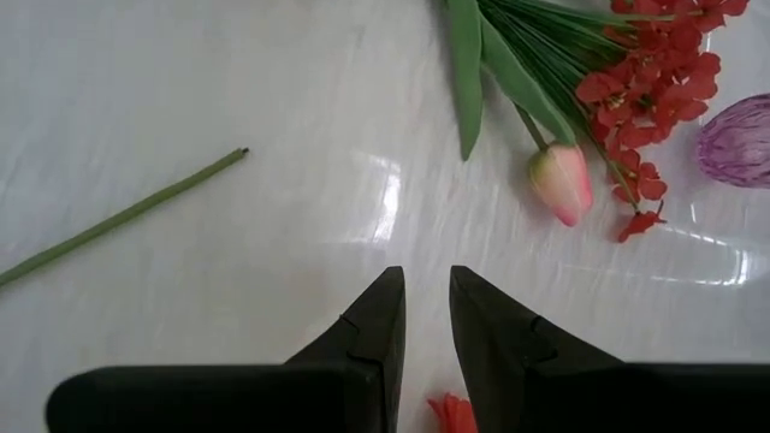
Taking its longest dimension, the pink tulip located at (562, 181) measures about 4.6 centimetres.
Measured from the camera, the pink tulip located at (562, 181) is 20.6 centimetres away.
